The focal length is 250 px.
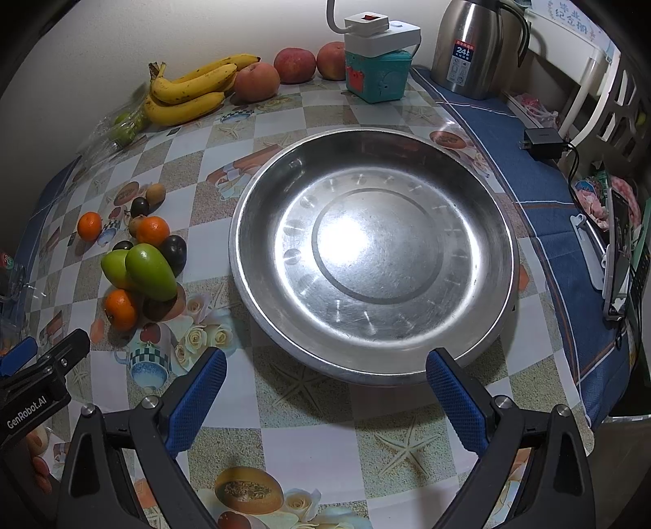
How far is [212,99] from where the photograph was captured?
0.292 meters

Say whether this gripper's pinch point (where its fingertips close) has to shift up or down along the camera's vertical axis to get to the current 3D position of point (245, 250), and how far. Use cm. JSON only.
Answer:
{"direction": "up", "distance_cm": 5.9}

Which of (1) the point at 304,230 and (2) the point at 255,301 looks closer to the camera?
(2) the point at 255,301

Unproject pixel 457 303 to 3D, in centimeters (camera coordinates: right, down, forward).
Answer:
(10.8, 1.9, 18.1)

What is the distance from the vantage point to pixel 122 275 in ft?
0.563

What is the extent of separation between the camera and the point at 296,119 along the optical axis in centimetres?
28.0

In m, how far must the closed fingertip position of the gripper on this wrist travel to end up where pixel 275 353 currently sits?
0.061

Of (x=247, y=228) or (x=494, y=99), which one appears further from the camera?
(x=494, y=99)

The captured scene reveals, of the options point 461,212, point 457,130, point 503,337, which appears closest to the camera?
point 503,337

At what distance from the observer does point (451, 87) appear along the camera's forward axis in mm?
325

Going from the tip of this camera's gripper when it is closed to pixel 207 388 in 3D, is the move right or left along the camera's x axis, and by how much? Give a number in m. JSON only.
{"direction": "left", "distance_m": 0.049}

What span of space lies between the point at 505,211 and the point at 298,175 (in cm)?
19.9

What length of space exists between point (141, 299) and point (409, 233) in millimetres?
261

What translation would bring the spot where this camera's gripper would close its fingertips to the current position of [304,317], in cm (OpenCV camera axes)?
(-1.6, -0.9, 5.4)

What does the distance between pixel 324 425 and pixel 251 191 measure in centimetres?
19.1

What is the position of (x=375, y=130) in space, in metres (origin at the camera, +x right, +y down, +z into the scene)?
(0.053, -0.154, 0.219)

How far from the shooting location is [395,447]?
142 millimetres

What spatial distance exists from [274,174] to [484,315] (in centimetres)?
21.1

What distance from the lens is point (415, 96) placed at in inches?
12.20

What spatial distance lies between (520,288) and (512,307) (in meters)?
0.060

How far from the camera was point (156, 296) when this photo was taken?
6.92 inches

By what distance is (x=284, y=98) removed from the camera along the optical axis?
31.0 centimetres

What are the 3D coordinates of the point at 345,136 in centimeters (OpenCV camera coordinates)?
(2.1, -14.5, 22.1)

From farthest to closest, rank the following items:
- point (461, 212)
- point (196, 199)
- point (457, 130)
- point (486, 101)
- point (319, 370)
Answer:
point (486, 101), point (457, 130), point (196, 199), point (461, 212), point (319, 370)

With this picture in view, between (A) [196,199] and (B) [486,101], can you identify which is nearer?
(A) [196,199]

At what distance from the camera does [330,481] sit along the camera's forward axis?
5.26 inches

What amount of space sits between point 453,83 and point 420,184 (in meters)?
0.326
